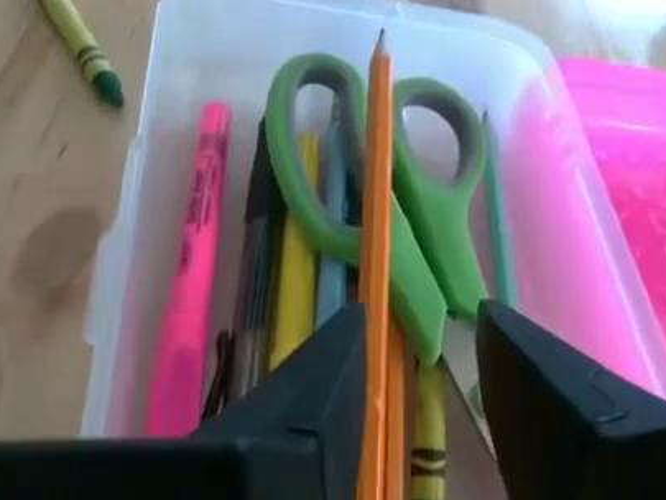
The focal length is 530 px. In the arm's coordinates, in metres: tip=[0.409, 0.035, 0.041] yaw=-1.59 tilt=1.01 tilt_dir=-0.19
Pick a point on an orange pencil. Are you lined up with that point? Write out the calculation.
Orange pencil: at (372, 263)
Where the gripper would land if it went straight down: (388, 364)
Error right in the image ≈ -0.008 m
Error up in the image ≈ 0.019 m
Image right, in the arm's axes = (cos(yaw), sin(yaw)) = (cos(-1.59), sin(-1.59)) = (-0.019, -1.000)
Image up, in the arm's axes = (-sin(yaw), cos(yaw)) = (1.000, -0.019)
Move = error right × image right + error up × image up = -0.008 × (-0.019, -1.000) + 0.019 × (1.000, -0.019) = (0.019, 0.008) m
New position = tip + move = (0.409, 0.035) + (0.019, 0.008) = (0.428, 0.043) m
Distance to move = √(0.019² + 0.008²) = 0.021 m
Lined up (within 0.02 m)? 0.021 ≥ 0.02, so no
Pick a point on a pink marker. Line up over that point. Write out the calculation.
Pink marker: at (188, 278)
Where the gripper would land if it went straight down: (388, 364)
Error right in the image ≈ -0.051 m
Error up in the image ≈ 0.021 m
Image right, in the arm's axes = (cos(yaw), sin(yaw)) = (cos(-1.59), sin(-1.59)) = (-0.019, -1.000)
Image up, in the arm's axes = (-sin(yaw), cos(yaw)) = (1.000, -0.019)
Move = error right × image right + error up × image up = -0.051 × (-0.019, -1.000) + 0.021 × (1.000, -0.019) = (0.022, 0.051) m
New position = tip + move = (0.409, 0.035) + (0.022, 0.051) = (0.431, 0.086) m
Distance to move = √(0.022² + 0.051²) = 0.056 m
Lined up to begin with (within 0.02 m)? 0.056 ≥ 0.02, so no
